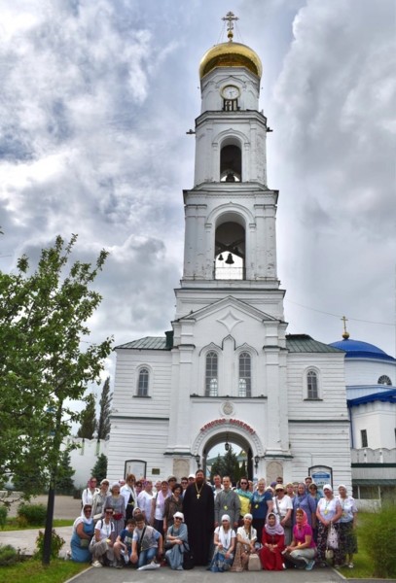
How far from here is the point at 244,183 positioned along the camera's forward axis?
2859 centimetres

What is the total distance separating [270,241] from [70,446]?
1920 cm

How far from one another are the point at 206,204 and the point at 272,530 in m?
19.9

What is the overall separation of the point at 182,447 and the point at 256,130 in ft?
58.9

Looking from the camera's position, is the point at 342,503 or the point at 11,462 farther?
the point at 342,503

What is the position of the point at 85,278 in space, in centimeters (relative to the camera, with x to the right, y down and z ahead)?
(-248, -29, 1170)

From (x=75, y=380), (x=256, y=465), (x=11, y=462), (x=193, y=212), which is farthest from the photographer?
(x=193, y=212)

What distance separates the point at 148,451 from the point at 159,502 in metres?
11.8

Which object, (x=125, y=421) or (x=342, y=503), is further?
(x=125, y=421)

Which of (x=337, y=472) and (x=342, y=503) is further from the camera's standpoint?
(x=337, y=472)

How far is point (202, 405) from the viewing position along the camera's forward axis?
2331 centimetres

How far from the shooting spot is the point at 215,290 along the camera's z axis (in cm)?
2602

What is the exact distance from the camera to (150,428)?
23.8m

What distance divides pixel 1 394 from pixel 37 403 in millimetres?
753

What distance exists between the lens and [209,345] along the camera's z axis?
80.2 ft

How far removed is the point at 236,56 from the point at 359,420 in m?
23.6

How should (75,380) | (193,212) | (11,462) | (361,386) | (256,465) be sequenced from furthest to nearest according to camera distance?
(361,386)
(193,212)
(256,465)
(75,380)
(11,462)

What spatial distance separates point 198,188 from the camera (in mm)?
28500

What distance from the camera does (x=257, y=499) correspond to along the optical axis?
12.0 metres

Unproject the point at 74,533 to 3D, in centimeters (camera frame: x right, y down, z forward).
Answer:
(-262, 514, 1127)

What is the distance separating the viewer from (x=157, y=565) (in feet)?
35.0

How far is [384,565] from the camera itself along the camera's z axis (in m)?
9.76

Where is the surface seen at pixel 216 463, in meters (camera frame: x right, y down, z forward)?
(1.91, 17.82, 54.91)
